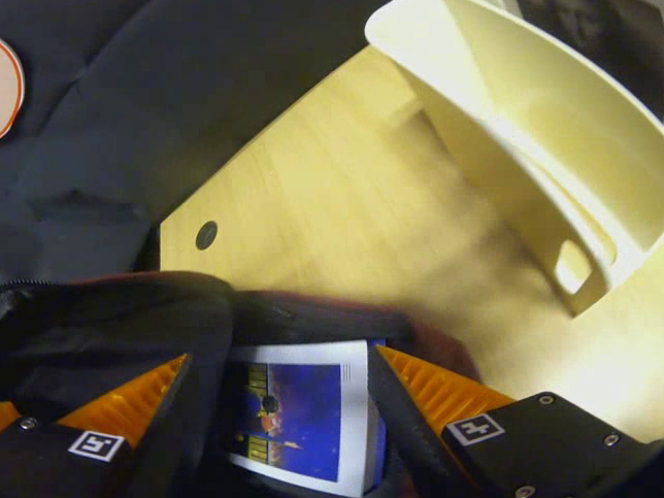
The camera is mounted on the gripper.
Does pixel (419,271) sit beyond the 18cm mark from the camera?

yes

What depth would a depth sensor at the camera report for pixel (125,111)? (Unit: cm) Leave out the unit.

37

Is pixel (185,35) or is pixel (114,244) the farther one from the camera?

pixel (114,244)

In terms of distance from the camera, does pixel (529,320) exceed pixel (330,99)?

no

What depth does the camera see pixel (370,126) at? (Unit: cm) Leave out the unit.

40

Compute the norm of the vector from pixel (370,126) to pixel (125,111). (Unit: cm) Leave out the unit.

35

